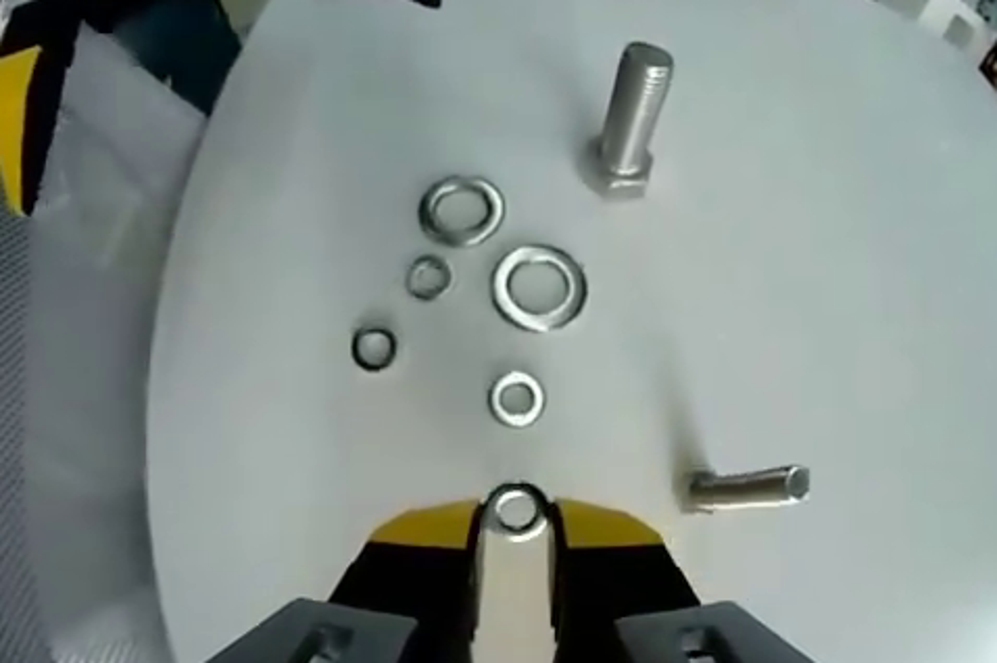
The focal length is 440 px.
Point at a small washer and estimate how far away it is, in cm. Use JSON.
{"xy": [514, 378], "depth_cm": 15.3}
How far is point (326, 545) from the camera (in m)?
0.129
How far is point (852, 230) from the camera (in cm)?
17.9
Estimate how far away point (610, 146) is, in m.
0.167
